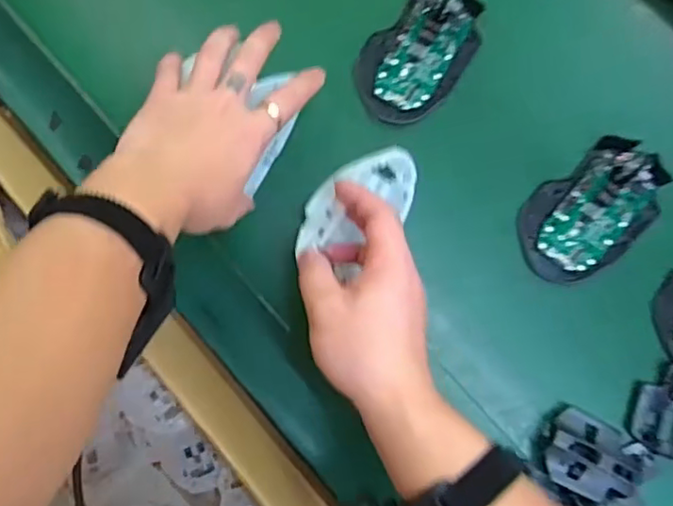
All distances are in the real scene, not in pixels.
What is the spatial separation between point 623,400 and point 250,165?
32.2 cm

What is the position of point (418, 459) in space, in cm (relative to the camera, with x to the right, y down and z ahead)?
(4.1, 11.0, 33.8)

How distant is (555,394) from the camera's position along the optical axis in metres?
0.489

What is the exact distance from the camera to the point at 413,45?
49.6 cm

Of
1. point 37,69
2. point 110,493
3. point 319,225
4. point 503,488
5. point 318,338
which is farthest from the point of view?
point 110,493

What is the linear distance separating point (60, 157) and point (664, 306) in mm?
482

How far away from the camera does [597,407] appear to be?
0.485 metres

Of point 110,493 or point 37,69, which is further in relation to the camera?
point 110,493

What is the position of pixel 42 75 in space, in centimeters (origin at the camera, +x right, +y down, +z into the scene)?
(-25.0, -15.1, 48.5)

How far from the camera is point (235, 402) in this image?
454 millimetres

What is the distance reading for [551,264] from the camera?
491 mm

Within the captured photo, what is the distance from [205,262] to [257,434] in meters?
0.136

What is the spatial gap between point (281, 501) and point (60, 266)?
0.248m

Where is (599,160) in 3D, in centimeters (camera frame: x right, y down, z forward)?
(18.8, -6.8, 49.4)

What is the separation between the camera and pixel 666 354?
49.2 cm

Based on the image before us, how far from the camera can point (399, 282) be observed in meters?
0.377

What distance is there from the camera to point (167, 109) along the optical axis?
370mm

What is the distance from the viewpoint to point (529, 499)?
0.333m

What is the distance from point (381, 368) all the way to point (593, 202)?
0.235 meters

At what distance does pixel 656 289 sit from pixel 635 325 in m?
0.030

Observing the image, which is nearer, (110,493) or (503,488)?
(503,488)

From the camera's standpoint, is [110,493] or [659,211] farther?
[110,493]

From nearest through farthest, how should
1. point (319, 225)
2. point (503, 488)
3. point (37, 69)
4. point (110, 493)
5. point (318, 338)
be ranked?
point (503, 488) < point (318, 338) < point (319, 225) < point (37, 69) < point (110, 493)
